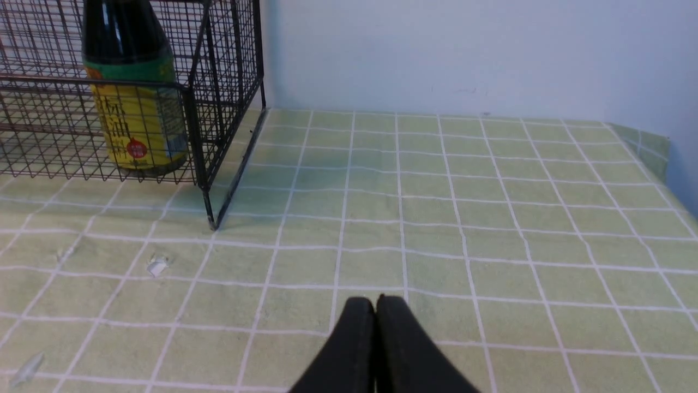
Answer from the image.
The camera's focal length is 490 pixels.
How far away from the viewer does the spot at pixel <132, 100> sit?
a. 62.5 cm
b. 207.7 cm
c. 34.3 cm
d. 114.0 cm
c
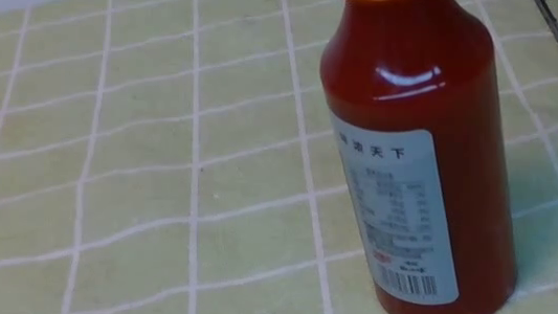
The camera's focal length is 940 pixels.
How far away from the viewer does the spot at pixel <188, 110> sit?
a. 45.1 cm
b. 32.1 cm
a
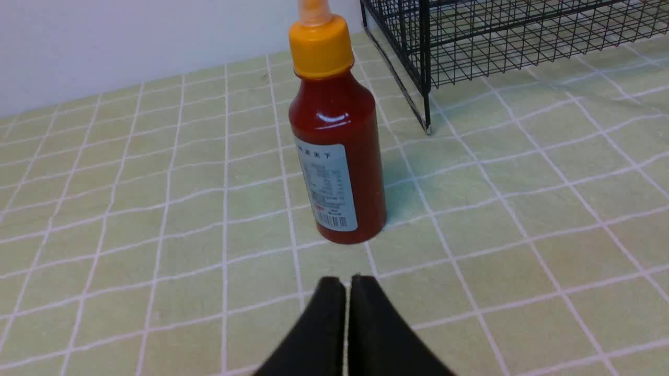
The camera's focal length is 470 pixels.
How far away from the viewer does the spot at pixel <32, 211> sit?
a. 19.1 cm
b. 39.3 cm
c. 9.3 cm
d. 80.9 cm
b
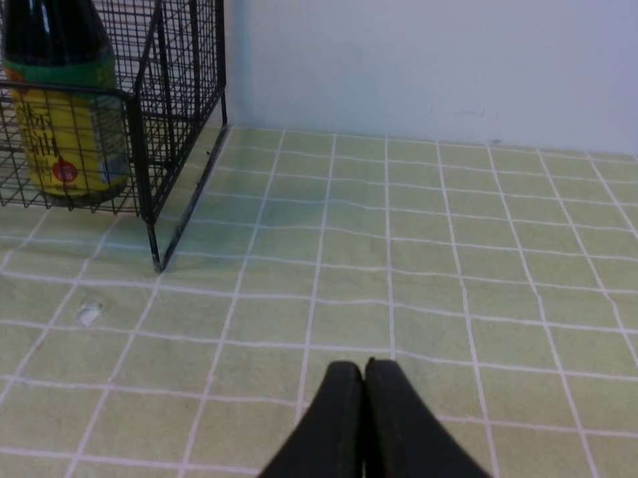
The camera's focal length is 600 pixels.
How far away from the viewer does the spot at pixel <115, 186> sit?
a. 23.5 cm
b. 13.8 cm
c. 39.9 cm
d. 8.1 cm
c
